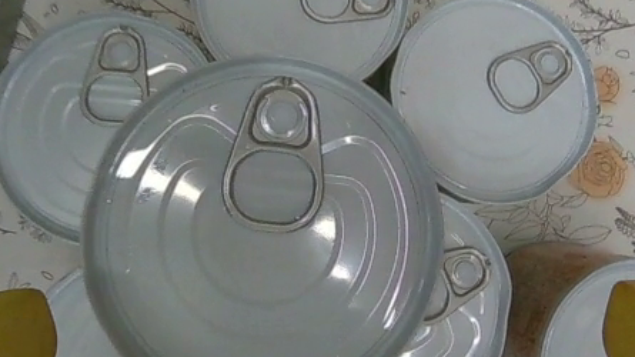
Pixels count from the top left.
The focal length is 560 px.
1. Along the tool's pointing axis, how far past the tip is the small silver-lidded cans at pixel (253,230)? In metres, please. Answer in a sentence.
To be level with the small silver-lidded cans at pixel (253,230), the gripper must still advance 0.02 metres.
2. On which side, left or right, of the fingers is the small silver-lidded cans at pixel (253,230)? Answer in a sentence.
Measured against the claw, the small silver-lidded cans at pixel (253,230) lies left.
